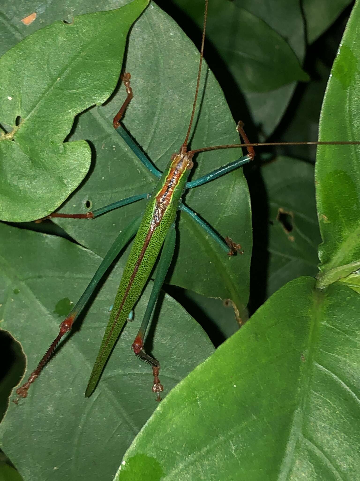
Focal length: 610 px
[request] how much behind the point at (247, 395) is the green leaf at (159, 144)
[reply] 0.9 in
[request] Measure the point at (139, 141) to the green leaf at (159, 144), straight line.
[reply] 0.2 in
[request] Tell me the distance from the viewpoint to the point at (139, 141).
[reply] 4.5 in
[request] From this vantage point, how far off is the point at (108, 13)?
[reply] 4.0 in
